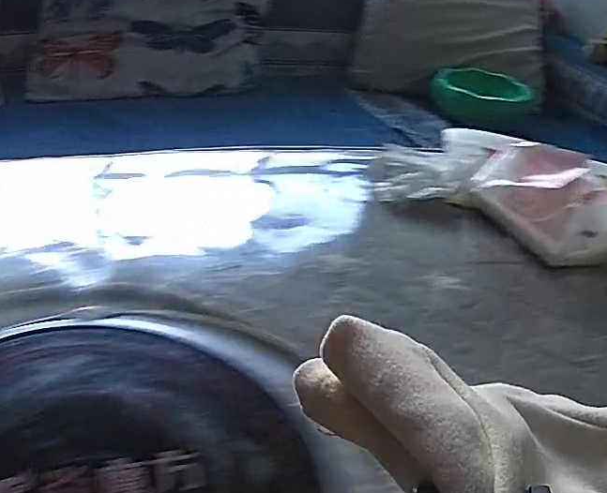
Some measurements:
(1) Tell me how far into the scene the surface at (525, 79) sits, measured from the camera.
Solution: 1966mm.
(2) What's the length of the vector from the surface at (98, 460) to the surface at (233, 105)?
Solution: 1459mm.
(3) What's the range from the camera to the surface at (500, 356)?
Solution: 401mm.
(4) The surface at (514, 201) further away than the surface at (98, 460)? Answer yes or no.
Solution: Yes.
